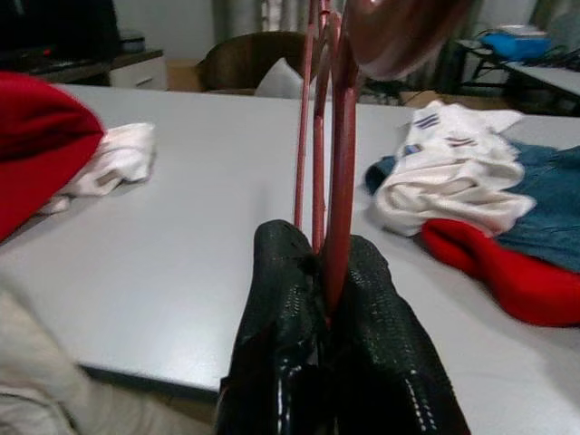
closer: the point at (x=507, y=213) or the point at (x=131, y=411) ... The point at (x=131, y=411)
closer: the point at (x=170, y=323) or the point at (x=555, y=219) ... The point at (x=170, y=323)
closer: the point at (x=130, y=152) or the point at (x=487, y=298) ... The point at (x=487, y=298)
lens-to-point at (x=450, y=223) distance ... 12.4 in
the point at (x=131, y=411) ↔ the point at (x=507, y=213) distance ... 12.1 in
